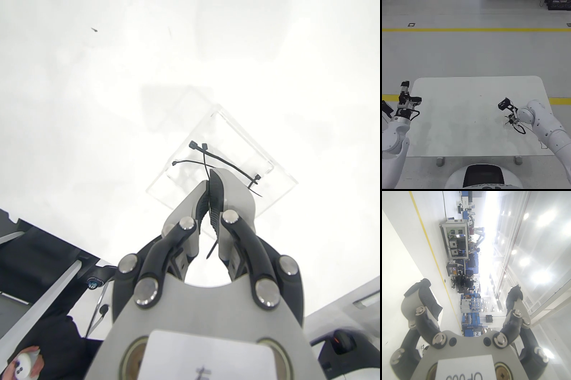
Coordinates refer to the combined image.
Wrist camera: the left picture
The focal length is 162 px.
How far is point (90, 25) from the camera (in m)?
0.13
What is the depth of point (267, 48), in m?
0.13
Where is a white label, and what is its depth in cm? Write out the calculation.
Position in the image: (202, 354)
Opposite edges: (143, 355), (274, 355)
Span in pixels = 274 − 143 = 131 px
Real span ≈ 3.5 cm
Depth = focal length × real span ÷ span in pixels = 162 × 3.5 ÷ 131 = 4.3 cm
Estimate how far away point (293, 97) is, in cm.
14.6
